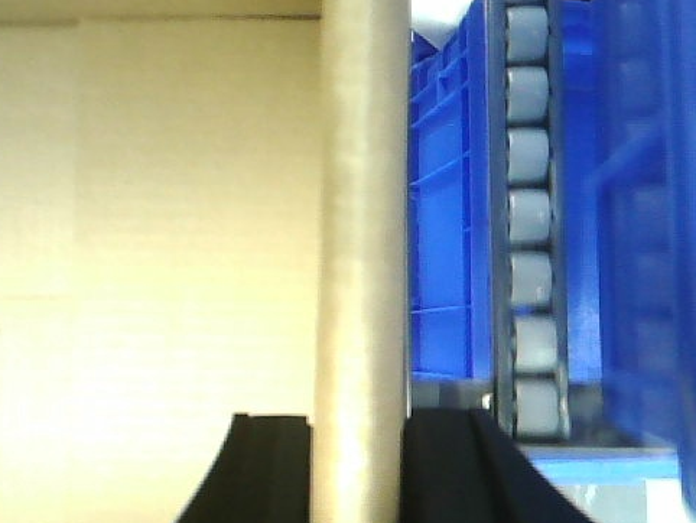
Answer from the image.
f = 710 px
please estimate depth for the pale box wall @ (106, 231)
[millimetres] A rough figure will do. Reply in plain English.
Its depth is about 321 mm.
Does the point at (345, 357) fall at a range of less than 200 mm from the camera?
yep
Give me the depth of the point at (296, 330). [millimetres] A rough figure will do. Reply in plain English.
Depth: 311 mm.
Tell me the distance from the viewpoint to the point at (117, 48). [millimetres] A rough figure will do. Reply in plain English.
Close to 320 mm.
